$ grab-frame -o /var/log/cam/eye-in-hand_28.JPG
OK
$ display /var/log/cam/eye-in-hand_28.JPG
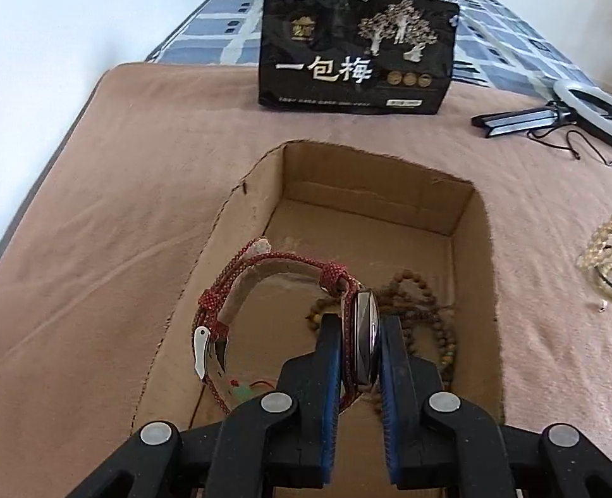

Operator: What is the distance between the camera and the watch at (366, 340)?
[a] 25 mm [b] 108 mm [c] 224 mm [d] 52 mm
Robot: b
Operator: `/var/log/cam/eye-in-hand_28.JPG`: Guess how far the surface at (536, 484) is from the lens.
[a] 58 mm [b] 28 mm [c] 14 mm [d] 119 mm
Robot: a
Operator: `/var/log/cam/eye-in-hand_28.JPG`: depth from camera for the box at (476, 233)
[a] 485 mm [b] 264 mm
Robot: b
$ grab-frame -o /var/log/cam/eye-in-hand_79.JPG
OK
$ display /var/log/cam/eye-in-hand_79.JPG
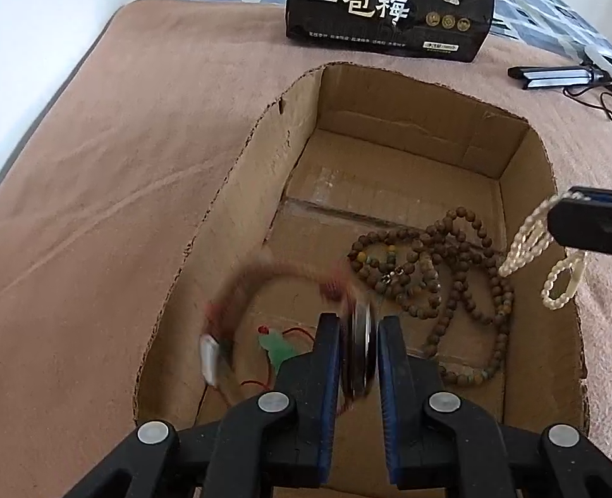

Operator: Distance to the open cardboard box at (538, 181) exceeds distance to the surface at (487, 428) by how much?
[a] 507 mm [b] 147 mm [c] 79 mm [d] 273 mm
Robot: b
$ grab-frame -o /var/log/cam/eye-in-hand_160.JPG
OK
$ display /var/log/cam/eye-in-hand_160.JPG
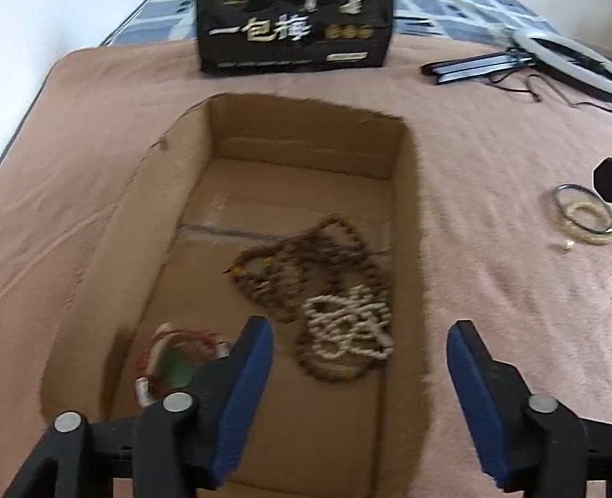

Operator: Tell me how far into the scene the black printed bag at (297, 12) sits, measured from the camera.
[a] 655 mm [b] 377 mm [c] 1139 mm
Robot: b
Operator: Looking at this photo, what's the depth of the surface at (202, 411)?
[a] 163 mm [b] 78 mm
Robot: b
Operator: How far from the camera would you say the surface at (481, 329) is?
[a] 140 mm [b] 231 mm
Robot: b
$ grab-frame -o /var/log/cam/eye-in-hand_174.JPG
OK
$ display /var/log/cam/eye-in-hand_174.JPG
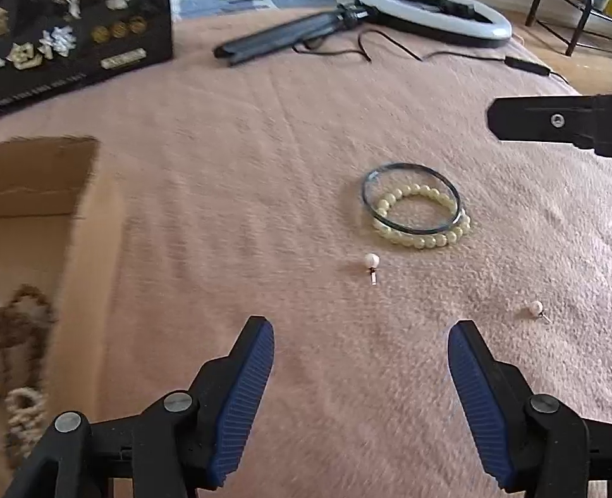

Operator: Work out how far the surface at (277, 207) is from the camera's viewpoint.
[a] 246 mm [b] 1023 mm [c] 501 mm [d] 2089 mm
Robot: a
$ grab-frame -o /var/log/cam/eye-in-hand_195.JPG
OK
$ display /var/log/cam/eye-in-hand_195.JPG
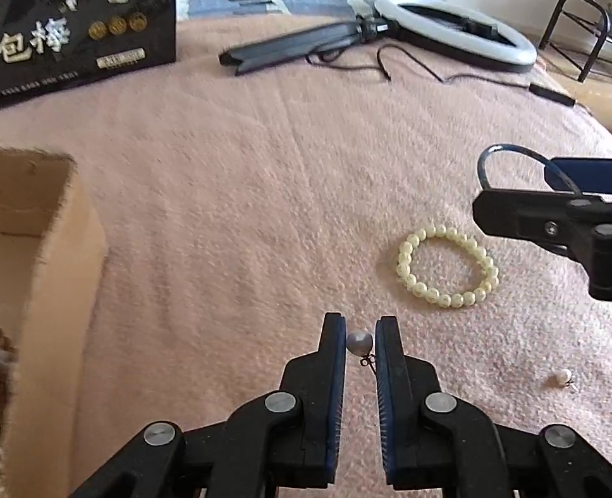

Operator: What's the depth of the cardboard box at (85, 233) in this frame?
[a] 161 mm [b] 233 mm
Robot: a
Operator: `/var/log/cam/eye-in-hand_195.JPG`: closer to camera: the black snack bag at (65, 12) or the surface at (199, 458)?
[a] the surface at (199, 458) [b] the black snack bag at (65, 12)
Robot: a
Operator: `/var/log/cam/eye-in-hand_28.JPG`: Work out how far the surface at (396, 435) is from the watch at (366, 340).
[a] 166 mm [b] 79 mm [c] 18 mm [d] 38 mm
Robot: d
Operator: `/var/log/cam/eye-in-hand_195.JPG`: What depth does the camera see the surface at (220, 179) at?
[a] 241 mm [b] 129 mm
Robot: a
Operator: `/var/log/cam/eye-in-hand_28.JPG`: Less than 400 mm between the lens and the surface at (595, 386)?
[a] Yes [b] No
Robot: a
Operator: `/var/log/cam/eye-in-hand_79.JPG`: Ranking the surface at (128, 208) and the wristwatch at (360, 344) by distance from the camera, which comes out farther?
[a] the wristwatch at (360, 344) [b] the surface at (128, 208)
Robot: b
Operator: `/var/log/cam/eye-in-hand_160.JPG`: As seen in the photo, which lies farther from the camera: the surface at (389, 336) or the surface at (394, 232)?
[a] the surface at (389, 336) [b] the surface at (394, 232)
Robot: b
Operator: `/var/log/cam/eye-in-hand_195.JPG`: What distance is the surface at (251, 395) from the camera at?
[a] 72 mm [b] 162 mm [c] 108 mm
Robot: b
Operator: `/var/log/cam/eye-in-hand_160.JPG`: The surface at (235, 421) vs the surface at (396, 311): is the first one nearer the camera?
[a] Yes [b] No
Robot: a
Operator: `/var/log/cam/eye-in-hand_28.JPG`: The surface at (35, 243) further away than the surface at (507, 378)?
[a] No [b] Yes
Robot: b
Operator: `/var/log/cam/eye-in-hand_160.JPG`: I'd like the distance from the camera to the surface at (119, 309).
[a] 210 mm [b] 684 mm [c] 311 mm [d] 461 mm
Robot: a
